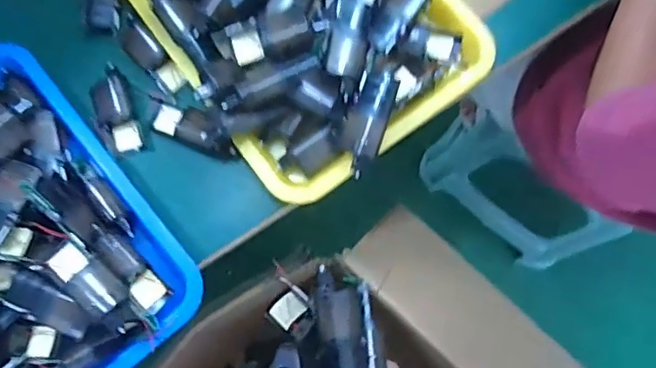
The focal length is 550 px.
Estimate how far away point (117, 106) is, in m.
0.54
